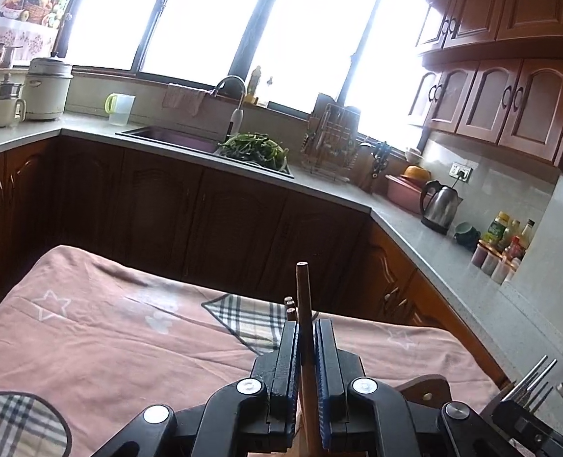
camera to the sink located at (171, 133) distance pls 147 centimeters.
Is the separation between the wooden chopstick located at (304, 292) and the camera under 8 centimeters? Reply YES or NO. NO.
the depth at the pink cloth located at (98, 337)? 30 centimeters.
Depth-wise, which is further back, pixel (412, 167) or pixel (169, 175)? Pixel (412, 167).
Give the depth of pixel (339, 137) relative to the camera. 150 centimeters.
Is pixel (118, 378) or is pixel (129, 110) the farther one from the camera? Pixel (129, 110).
